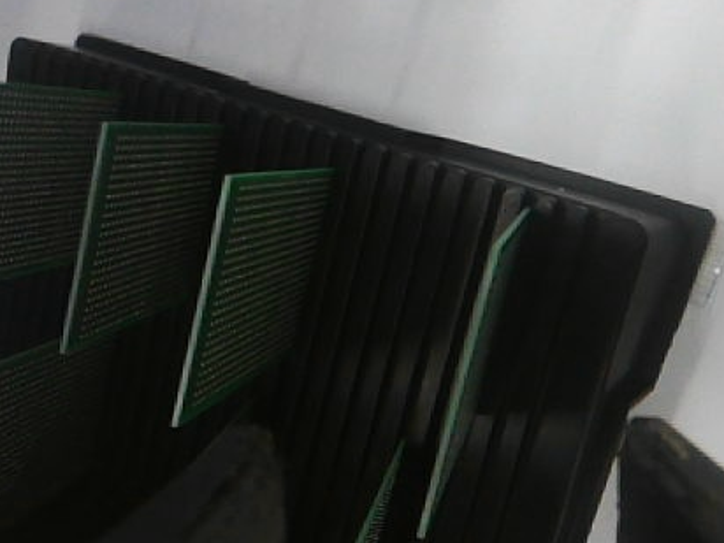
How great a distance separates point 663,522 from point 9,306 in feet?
0.985

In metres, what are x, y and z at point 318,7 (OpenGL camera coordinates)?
(-0.015, 0.094, -0.315)

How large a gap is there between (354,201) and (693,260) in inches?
3.93

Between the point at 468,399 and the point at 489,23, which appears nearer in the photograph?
the point at 468,399

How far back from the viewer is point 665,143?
246mm

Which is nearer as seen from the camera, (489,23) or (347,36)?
(489,23)

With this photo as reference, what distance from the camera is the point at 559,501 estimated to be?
0.738 ft

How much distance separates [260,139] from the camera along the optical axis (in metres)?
0.279

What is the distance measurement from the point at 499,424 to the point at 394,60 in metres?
0.132

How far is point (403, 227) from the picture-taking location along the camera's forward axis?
0.252 m

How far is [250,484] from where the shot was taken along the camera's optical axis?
10.1 centimetres

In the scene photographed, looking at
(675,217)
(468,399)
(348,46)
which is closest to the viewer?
(468,399)

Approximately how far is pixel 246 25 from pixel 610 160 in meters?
0.151

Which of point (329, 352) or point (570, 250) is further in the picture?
point (329, 352)

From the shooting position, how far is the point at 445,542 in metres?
0.242

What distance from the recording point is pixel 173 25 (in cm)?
34.9

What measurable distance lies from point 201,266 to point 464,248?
0.315ft

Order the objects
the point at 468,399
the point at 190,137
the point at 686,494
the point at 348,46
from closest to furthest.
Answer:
1. the point at 686,494
2. the point at 468,399
3. the point at 190,137
4. the point at 348,46

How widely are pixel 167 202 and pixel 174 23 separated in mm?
119

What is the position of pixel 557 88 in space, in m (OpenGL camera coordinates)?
(0.061, 0.057, -0.265)

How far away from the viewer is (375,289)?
0.841 feet

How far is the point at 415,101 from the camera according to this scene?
291mm

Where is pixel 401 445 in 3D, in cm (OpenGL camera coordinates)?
(1.1, -5.0, -24.7)
